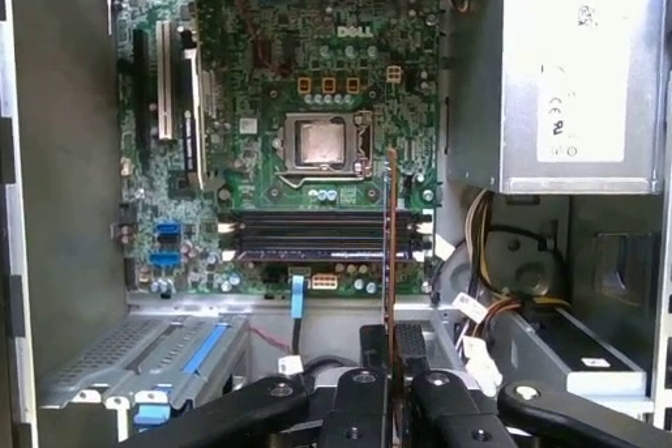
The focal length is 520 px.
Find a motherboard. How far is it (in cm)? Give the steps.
Position in the image: (262, 110)
Opposite edges: (120, 131), (437, 131)
Size in the image = 437 − 120 = 317 px
Physical size ≈ 24.2 cm
Distance = focal length × physical size / size in the image = 520 × 24.2 / 317 = 39.7 cm
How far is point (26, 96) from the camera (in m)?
0.282
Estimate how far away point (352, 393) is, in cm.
10.9
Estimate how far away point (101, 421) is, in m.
0.278
